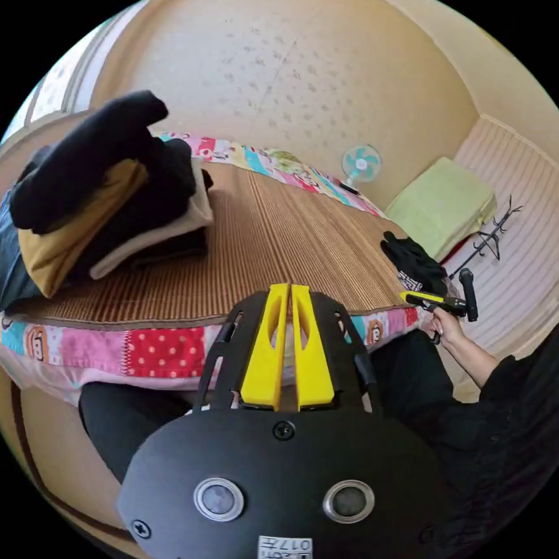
Q1. How far does the point at (343, 144) lie from the point of view of this shot? (Unit: mm) Roughly is fine. Reply in plain English.
A1. Close to 1512 millimeters.

Q2. Looking from the camera, how much further away is the point at (367, 177) than the point at (275, 208)? (Unit: mm) Roughly is fine. Reply in plain English.
A2. Roughly 811 millimeters.

Q3. Hey, which is nearer the camera, the point at (450, 291) or the point at (246, 260)? Reply in plain English.
A3. The point at (246, 260) is nearer.

Q4. Is the point at (299, 166) at a shallower depth than the point at (244, 280)? True or false?
A4. False.

Q5. Can you estimate how far the point at (343, 144) is from the point at (246, 260)? (Unit: mm) Roughly is fine. Reply in plain English.
A5. Around 1884 millimeters, point to point.

Q6. How far is the point at (244, 280) located from the point at (299, 166)? (Unit: mm) Roughly is fine. Reply in plain English.
A6. 1367 millimeters or so.

Q7. What's the length of the vector from the point at (450, 291) to the point at (275, 208)? (Unit: mm) Roughly is fine. Reply in plain English.
A7. Best guess: 1176 millimeters.

